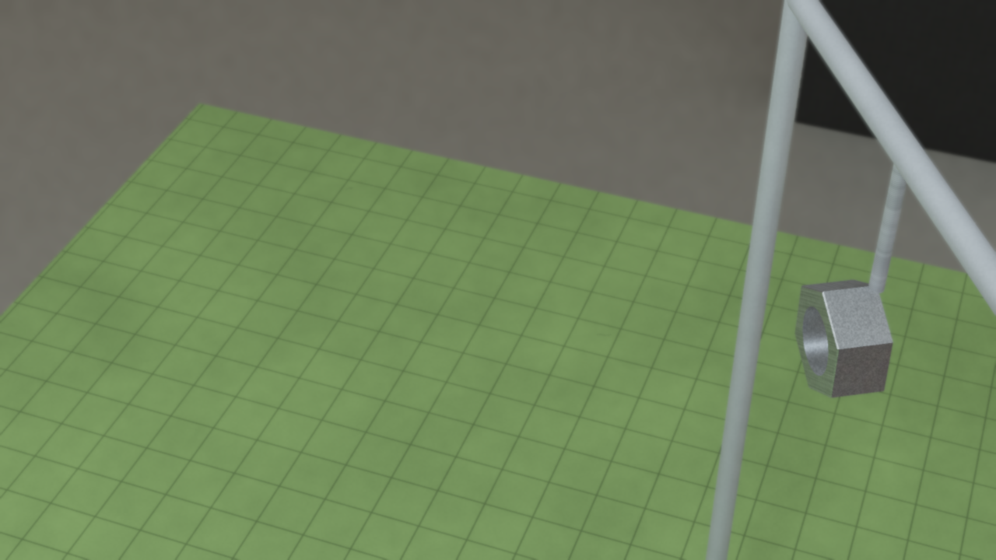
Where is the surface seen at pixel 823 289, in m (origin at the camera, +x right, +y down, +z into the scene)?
(0.078, 0.002, 0.381)

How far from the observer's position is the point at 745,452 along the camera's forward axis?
0.69m

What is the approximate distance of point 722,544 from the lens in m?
0.54

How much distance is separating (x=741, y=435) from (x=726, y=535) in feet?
0.15

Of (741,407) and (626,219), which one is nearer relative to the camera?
(741,407)

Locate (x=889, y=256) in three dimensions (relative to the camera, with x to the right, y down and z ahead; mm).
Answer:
(91, -6, 373)

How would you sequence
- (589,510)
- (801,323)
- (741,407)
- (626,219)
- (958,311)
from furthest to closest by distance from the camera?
(626,219) → (958,311) → (589,510) → (741,407) → (801,323)

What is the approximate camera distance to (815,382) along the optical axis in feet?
1.28

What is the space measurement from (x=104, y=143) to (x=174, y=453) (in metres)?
1.61

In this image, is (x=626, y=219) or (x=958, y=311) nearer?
(x=958, y=311)

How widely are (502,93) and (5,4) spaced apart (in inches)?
32.06

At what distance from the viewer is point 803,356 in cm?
39.7

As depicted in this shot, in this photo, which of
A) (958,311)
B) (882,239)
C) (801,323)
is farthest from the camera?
(958,311)

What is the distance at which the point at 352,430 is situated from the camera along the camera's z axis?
693 mm

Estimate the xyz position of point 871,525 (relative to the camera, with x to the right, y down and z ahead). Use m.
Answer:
(0.153, 0.100, 0.654)

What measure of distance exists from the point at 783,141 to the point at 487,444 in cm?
28.8

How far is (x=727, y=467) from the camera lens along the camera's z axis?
51.3 centimetres

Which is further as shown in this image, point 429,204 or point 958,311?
point 429,204

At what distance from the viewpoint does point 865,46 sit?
7.088ft

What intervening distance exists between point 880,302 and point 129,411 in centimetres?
41.2

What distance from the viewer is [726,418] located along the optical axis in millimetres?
503

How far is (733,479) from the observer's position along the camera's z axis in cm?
51.7

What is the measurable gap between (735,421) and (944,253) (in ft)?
5.33
